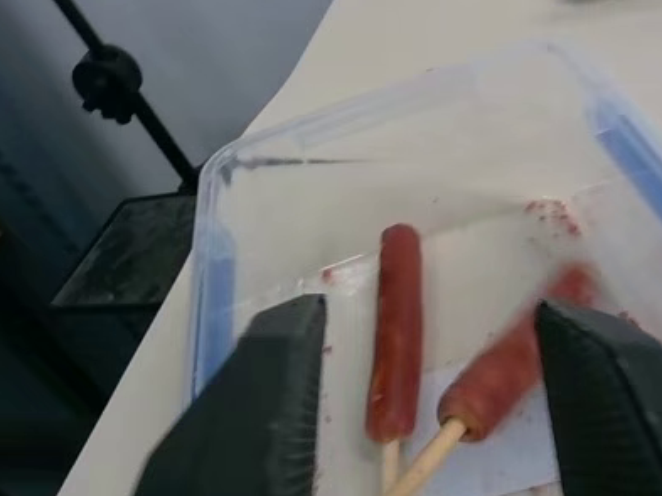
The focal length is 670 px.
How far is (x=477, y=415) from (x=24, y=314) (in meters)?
0.792

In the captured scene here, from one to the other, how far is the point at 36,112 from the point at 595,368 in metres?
0.907

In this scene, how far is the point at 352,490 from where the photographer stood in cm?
20.9

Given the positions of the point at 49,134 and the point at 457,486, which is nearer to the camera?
the point at 457,486

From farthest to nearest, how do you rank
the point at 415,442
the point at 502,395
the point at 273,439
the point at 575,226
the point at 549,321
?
the point at 575,226
the point at 415,442
the point at 502,395
the point at 549,321
the point at 273,439

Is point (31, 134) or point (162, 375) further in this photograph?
point (31, 134)

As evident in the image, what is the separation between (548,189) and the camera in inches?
10.82

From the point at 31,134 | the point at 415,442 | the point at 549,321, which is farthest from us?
the point at 31,134

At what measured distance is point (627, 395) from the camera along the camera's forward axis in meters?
0.067

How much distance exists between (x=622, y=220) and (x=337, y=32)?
315mm

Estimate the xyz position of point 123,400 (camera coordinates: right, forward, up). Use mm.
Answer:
(-84, 272, -62)

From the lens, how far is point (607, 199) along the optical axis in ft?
0.846

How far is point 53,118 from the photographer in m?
0.883

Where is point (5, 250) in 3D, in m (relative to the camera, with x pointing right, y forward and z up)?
(-0.390, 0.824, -0.004)

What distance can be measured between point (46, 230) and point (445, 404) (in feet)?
2.544

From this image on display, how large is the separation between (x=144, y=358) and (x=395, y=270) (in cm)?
11.3

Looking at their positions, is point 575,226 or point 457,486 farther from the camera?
point 575,226

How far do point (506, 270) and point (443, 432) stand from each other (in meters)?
0.092

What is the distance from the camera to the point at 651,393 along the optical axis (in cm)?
6.6

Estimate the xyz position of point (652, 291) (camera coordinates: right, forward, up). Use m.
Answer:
(0.109, 0.217, -0.014)

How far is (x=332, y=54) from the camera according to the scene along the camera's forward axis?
0.477 metres

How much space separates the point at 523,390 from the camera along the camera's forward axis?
0.190 meters

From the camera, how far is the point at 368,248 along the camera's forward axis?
0.289 m
